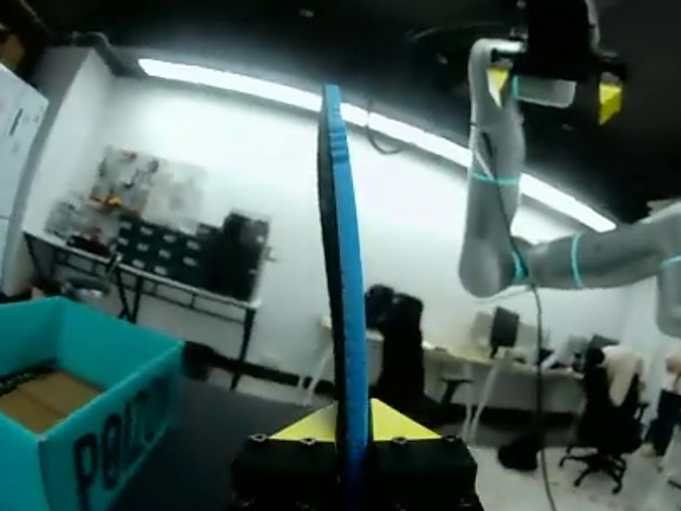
Which is the more distant of the point at x=483, y=384 and the point at x=617, y=352?
the point at x=483, y=384

how far the point at x=535, y=148 from the point at x=281, y=10
Give it in cm.
280 cm

What distance is the point at x=535, y=148 from the camera at? Give it in cm.
309 cm

Which object, the point at x=281, y=10 or the point at x=552, y=163, has more distance to the camera?
the point at x=552, y=163

Find the distance between the point at x=483, y=384 and the point at x=407, y=170. Give it in cm.
219 cm

What depth would a depth sensor at the camera report for the point at x=554, y=405? Give it in cm.
329 cm

How far from the camera would you say the point at x=407, y=170 is? Give it in cm.
331 cm

